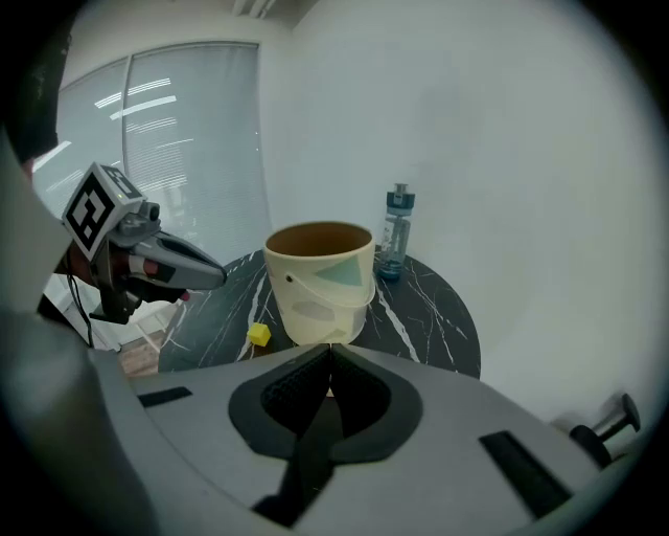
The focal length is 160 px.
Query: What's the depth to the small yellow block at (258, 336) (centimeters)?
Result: 25.6 centimeters
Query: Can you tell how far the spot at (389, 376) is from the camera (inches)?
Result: 2.5 inches
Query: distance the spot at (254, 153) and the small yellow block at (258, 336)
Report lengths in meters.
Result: 1.442 meters
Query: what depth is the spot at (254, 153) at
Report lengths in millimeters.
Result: 1076 millimeters
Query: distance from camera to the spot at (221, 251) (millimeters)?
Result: 1261 millimeters
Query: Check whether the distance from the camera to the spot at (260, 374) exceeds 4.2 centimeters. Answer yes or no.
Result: Yes
